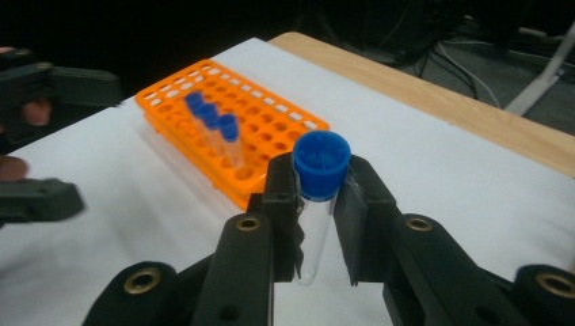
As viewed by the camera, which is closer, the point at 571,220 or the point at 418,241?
the point at 418,241

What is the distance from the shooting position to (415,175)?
0.32 metres

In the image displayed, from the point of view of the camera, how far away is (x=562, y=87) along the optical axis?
1.33m

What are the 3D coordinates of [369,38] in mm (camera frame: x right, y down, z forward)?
(415, -621, 1460)

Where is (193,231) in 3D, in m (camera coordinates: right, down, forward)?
(-0.094, 0.069, 0.296)

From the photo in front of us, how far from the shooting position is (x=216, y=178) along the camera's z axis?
1.001ft

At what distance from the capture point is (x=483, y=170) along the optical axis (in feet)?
1.03

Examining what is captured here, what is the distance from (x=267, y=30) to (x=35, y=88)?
1.33m

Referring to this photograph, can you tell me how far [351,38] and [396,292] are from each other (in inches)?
62.71

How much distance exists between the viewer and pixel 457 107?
0.42 m

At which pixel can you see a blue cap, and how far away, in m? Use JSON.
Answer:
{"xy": [322, 162], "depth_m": 0.090}

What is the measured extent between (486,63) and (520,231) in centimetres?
163.7

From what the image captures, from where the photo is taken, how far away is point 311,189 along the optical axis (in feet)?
0.29

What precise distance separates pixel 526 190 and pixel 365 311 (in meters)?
0.21

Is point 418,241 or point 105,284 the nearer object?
point 418,241

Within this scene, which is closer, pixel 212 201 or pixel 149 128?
pixel 212 201

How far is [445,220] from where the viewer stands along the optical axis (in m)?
0.28

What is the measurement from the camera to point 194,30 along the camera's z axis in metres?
1.08
